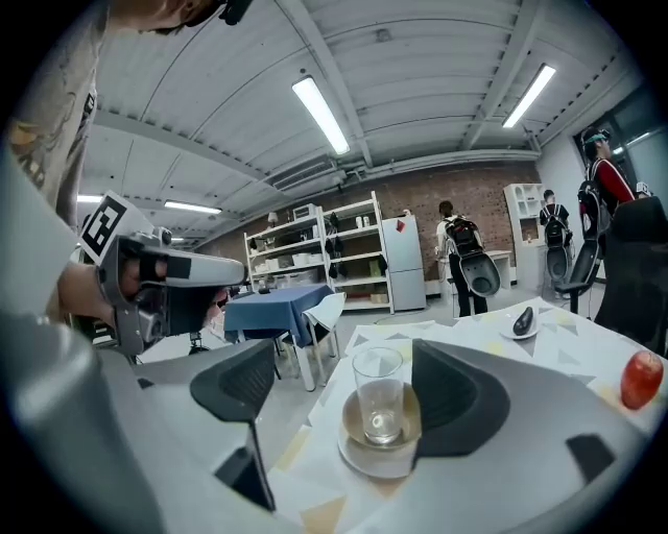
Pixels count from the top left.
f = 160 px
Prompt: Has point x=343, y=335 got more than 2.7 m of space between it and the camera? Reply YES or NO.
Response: NO

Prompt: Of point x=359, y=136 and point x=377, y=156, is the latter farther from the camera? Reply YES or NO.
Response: YES

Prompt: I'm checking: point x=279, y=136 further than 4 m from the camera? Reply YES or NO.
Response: NO

